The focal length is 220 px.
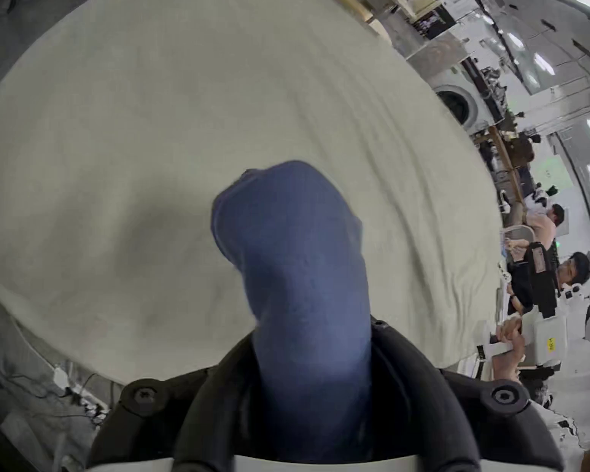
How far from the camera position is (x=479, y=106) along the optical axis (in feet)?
2.912

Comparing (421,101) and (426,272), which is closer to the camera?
(426,272)

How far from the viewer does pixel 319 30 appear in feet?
1.105

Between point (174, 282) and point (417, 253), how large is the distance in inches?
14.71

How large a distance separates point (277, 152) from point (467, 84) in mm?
1451

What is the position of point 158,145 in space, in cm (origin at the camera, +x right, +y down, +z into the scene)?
(-13.7, -8.4, 17.6)

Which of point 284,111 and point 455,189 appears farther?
point 455,189

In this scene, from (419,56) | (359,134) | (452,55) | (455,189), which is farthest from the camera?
(419,56)

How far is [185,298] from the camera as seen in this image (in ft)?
0.567

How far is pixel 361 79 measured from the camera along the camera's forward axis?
0.370m

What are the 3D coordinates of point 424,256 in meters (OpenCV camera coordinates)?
(0.244, 0.044, 0.363)

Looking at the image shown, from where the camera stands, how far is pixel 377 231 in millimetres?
306

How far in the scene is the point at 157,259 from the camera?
16.5cm

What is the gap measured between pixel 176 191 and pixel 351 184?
22.3cm

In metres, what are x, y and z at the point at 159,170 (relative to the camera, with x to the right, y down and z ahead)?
(-0.130, -0.058, 0.176)

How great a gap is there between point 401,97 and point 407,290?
50.2 cm

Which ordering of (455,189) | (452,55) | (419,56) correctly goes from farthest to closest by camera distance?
1. (419,56)
2. (452,55)
3. (455,189)

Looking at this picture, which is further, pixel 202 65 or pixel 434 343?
pixel 434 343

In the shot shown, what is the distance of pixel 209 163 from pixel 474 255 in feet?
2.461

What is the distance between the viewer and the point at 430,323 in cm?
35.5

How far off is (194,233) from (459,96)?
5.290 ft

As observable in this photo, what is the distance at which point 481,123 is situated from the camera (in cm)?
99.4

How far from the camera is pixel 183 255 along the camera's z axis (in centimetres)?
17.8
